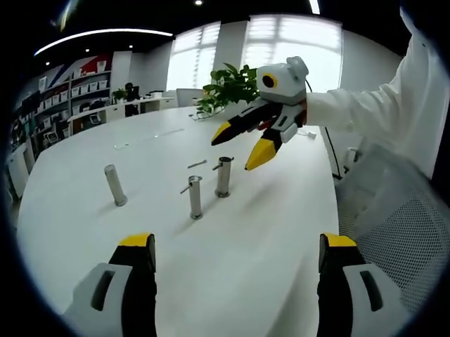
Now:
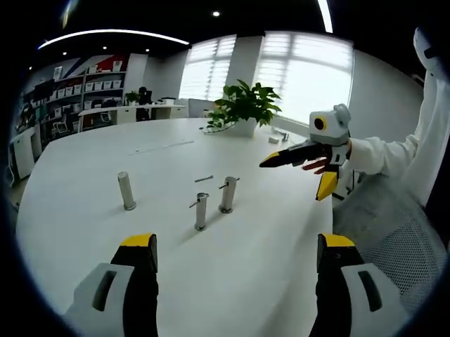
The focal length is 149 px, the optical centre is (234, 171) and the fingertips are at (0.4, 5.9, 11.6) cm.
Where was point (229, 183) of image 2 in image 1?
[223, 164]
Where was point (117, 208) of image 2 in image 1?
[108, 205]
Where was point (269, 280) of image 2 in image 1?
[276, 267]
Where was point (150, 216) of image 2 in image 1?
[143, 210]
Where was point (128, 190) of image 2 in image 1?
[117, 184]
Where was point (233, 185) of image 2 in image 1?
[227, 166]
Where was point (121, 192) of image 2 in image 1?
[110, 187]
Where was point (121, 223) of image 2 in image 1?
[114, 220]
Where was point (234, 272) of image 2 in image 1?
[237, 262]
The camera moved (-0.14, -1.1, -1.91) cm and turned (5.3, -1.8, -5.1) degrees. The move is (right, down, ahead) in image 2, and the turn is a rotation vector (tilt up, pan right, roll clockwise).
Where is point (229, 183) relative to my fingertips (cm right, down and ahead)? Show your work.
In image 1: (223, 164)
Lens distortion: small
Without the rotation = (223, 164) rotated by (-5.3, 1.8, 5.1) degrees = (228, 177)
Parallax in y = 177 - 183 = -6 px, too small to triangulate
Estimated depth ≈ 23.8 cm
Right of the camera = (x - centre x) · depth / focal length = (229 - 234) · 23.8 / 149 = -0.8 cm
Down from the camera = (y - centre y) · depth / focal length = (183 - 171) · 23.8 / 149 = 1.9 cm
From the fingertips = (right, down, depth) - fingertips = (-0.8, 1.9, 23.8) - (0.4, 5.9, 11.6) = (-1.2, -4.0, 12.2) cm
Between the fingers? no
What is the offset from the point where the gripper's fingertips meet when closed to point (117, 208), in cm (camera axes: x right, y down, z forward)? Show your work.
In image 1: (108, 205)
Lens distortion: too large to triangulate
Estimated depth ≈ 19.7 cm
Right of the camera ≈ -20.9 cm
Down from the camera ≈ 6.5 cm
From the fingertips = (right, down, depth) - fingertips = (-20.9, 6.5, 19.7) - (0.4, 5.9, 11.6) = (-21.3, 0.6, 8.1) cm
Between the fingers? no
